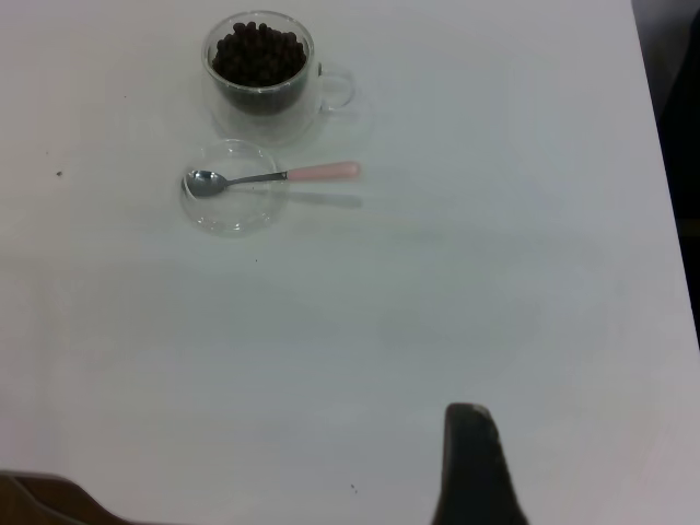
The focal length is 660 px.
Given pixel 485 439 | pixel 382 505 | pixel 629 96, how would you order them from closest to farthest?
pixel 485 439
pixel 382 505
pixel 629 96

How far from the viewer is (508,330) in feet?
1.64

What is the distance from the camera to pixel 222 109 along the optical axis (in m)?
0.58

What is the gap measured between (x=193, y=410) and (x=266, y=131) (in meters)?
0.24

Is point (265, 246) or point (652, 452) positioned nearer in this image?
point (652, 452)

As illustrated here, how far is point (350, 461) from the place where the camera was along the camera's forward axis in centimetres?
45.1

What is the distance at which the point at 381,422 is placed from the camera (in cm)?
46.5

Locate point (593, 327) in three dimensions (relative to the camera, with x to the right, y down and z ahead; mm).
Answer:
(187, 45, 504)

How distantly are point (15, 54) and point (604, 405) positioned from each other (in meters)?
0.59

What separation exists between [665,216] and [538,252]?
115 millimetres

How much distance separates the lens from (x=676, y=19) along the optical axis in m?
0.88

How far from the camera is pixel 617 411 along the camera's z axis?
1.552 feet

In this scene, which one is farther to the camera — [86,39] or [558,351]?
[86,39]

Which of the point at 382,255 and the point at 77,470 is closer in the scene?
the point at 77,470

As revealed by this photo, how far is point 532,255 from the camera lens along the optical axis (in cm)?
53.3

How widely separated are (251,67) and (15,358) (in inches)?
11.02

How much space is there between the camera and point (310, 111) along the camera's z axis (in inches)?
23.61

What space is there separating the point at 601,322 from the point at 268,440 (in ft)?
0.86

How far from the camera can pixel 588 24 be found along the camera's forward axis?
661 millimetres

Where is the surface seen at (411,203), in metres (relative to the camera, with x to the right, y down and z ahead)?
(0.056, -0.054, 0.554)

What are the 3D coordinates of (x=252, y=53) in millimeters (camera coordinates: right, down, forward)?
(-73, -171, 532)

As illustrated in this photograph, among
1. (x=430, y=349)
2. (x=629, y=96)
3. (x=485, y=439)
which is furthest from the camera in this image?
(x=629, y=96)

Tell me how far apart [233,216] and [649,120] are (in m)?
0.38
